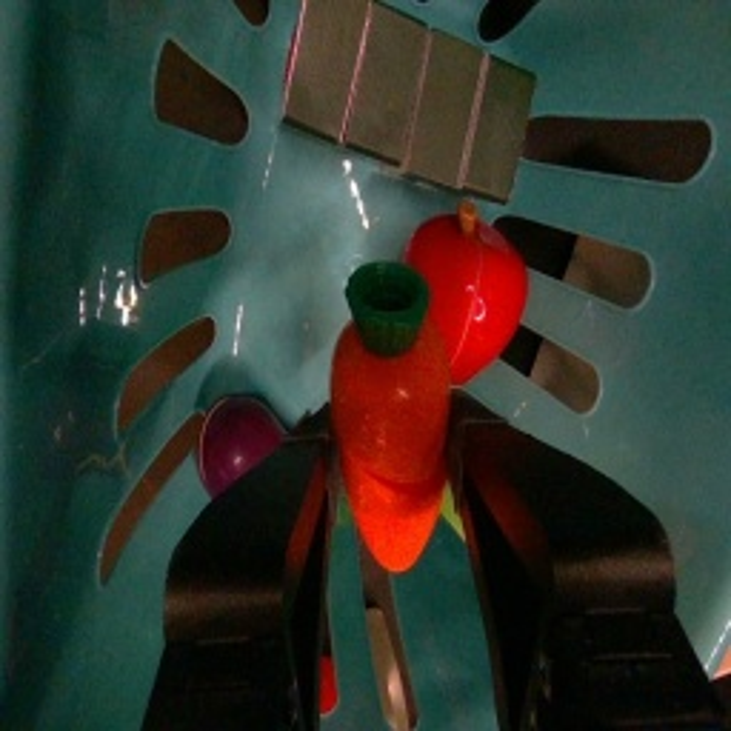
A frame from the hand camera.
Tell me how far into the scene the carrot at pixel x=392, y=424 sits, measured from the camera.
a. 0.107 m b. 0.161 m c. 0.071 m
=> a.
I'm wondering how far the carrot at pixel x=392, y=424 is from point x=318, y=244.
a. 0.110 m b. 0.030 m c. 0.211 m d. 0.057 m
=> a.
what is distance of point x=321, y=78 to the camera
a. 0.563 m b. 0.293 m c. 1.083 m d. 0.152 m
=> d.
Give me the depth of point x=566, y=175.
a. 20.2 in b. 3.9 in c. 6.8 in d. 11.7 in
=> c.
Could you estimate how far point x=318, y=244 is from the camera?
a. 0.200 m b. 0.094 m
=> a.
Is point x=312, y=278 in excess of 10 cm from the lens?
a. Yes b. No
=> a.
